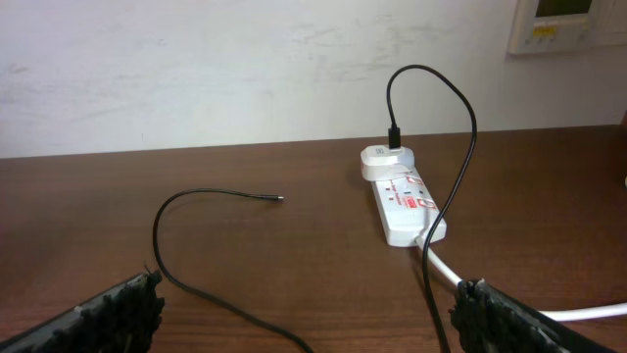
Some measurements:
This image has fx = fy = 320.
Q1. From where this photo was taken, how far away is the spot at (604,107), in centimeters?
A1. Depth: 58 cm.

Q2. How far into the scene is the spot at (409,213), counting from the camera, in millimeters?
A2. The camera is 359 mm from the spot at (409,213).

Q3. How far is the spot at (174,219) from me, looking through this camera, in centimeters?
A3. Depth: 43 cm.

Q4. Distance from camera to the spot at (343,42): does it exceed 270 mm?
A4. yes

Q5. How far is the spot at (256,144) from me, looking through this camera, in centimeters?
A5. Its depth is about 63 cm.

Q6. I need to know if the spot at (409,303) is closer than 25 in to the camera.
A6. yes

